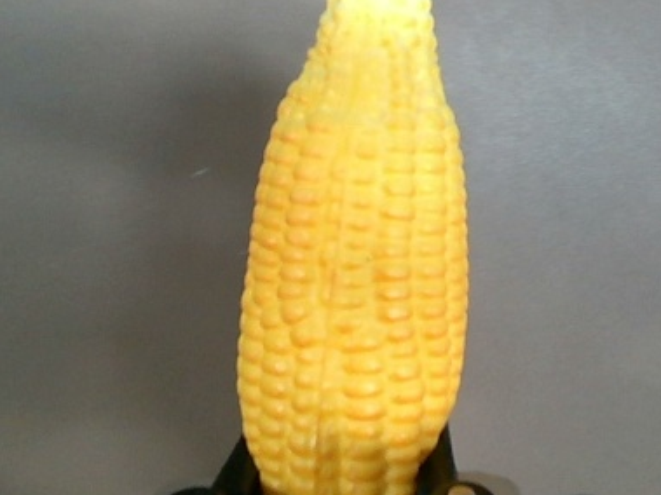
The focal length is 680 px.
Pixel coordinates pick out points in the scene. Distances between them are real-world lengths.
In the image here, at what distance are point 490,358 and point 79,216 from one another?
15.1 centimetres

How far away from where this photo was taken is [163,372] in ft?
0.818

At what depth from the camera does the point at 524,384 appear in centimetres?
24.5

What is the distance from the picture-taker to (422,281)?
12.0 centimetres

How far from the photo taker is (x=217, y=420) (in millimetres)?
253

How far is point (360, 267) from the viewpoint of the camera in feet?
0.387

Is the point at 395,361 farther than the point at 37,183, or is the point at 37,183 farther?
the point at 37,183

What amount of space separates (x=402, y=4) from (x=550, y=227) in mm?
133

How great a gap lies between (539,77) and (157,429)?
0.183 meters

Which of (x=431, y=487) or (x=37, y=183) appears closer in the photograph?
(x=431, y=487)

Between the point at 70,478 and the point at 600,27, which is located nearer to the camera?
the point at 600,27

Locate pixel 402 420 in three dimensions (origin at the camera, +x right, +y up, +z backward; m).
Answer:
(0.013, -0.031, -0.124)

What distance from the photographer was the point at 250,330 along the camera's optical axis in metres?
0.127

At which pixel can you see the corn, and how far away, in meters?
(356, 279), 0.118 meters

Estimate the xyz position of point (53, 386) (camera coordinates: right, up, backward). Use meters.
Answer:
(-0.097, -0.048, -0.252)

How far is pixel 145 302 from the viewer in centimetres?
24.3

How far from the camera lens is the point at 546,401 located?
246mm

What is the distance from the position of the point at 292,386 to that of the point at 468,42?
0.465 ft
